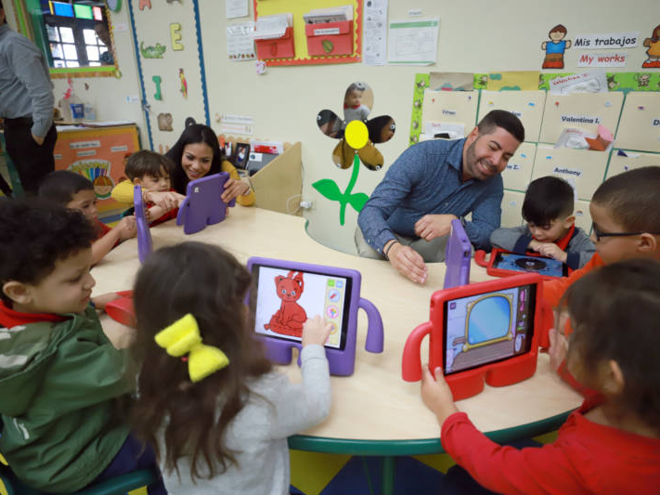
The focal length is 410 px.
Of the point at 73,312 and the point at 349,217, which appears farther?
the point at 349,217

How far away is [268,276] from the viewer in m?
0.97

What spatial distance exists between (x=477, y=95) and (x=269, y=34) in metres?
1.44

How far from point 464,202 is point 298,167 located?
1.42 metres

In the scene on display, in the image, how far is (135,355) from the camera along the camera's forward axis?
0.73 m

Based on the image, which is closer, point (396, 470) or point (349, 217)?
point (396, 470)

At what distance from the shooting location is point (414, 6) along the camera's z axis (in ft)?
7.28

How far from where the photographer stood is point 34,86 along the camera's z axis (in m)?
2.73

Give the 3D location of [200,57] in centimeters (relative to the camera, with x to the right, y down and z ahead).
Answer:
(-101, -149, 326)

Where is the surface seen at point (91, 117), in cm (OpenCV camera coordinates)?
(-249, -136, 438)

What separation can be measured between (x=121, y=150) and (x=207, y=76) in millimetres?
1327

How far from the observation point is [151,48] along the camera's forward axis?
11.8 ft

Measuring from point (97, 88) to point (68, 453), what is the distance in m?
4.33

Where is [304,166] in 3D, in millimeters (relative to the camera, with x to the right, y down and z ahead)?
(-188, -588, 3024)

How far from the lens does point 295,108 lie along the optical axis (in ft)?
9.49

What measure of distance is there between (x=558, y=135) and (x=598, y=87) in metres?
0.25

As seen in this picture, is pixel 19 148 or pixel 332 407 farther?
pixel 19 148

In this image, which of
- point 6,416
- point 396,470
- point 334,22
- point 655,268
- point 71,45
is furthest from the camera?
point 71,45

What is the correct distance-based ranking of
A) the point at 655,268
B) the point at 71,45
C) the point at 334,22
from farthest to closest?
the point at 71,45 → the point at 334,22 → the point at 655,268

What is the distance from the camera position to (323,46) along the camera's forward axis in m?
2.59

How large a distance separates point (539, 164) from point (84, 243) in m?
2.00

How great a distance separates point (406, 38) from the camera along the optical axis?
7.48 ft

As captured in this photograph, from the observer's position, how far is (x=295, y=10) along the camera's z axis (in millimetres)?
2635
